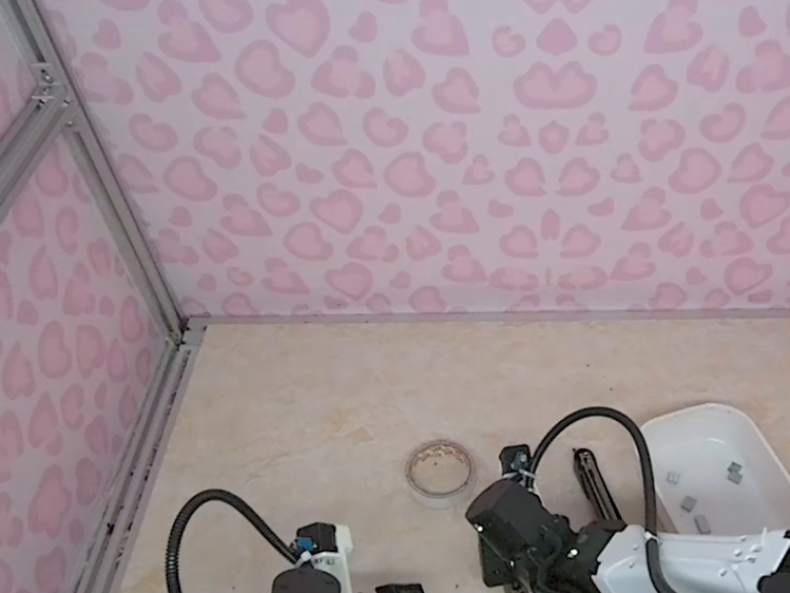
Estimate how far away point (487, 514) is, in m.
0.737
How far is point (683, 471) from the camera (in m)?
1.045
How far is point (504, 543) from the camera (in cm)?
74.4
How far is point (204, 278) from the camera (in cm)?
121.5
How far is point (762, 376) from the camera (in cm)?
115.6
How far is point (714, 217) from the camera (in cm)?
113.3
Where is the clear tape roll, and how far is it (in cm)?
(438, 467), 105.6 cm
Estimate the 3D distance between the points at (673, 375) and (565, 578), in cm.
53.6
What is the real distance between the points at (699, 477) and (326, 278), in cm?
63.1
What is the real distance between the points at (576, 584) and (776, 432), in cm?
52.0
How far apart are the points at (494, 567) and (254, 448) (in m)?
0.428
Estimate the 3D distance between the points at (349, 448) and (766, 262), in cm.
67.7
